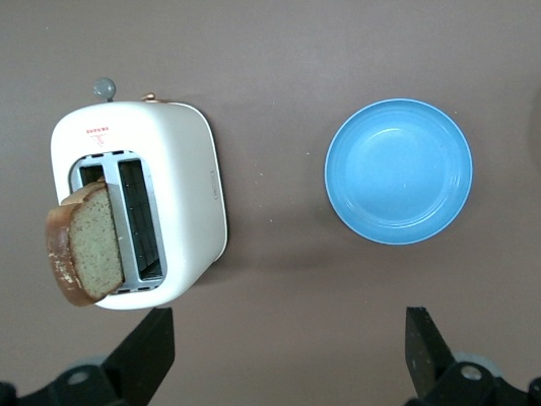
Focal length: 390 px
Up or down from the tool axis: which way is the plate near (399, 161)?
up
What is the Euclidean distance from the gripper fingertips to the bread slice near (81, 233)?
about 28.0 cm
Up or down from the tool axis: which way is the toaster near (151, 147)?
up
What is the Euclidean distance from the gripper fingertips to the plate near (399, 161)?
about 40.8 cm
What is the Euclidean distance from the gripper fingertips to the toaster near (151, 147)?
about 29.4 cm
